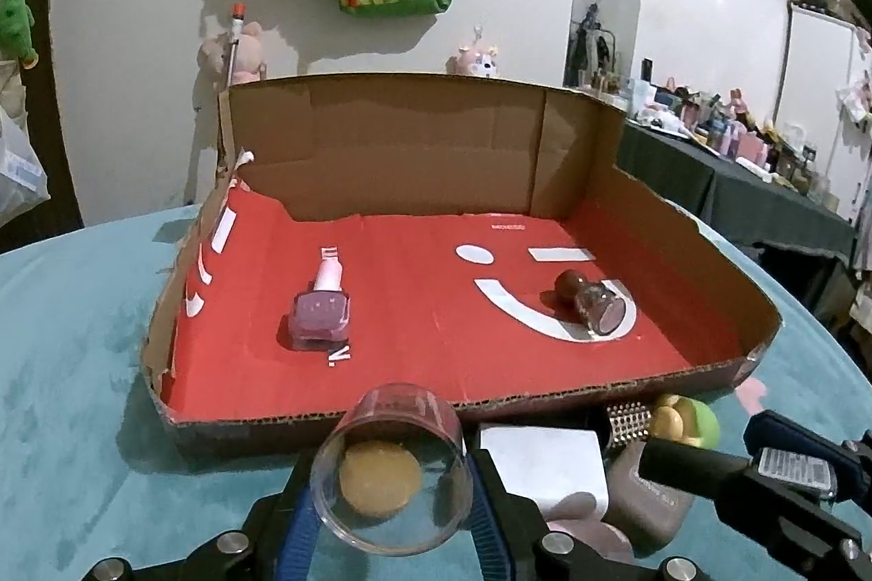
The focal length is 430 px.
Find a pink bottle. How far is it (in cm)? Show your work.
Location: (321, 307)
Endpoints: (296, 297), (349, 300)
Size in the image = sqrt((349 - 296)**2 + (300 - 297)**2) = 53 px
Real size ~ 3.3 cm
Depth = focal length * real size / size in the image = 430 * 3.3 / 53 = 26.8 cm
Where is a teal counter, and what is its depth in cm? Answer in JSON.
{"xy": [38, 410], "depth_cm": 20.0}
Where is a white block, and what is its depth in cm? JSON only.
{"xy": [541, 472], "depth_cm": 16.7}
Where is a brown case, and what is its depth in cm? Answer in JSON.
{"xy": [648, 510], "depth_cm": 15.7}
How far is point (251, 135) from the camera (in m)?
0.32
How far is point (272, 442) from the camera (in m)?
0.18
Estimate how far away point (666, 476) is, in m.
0.11
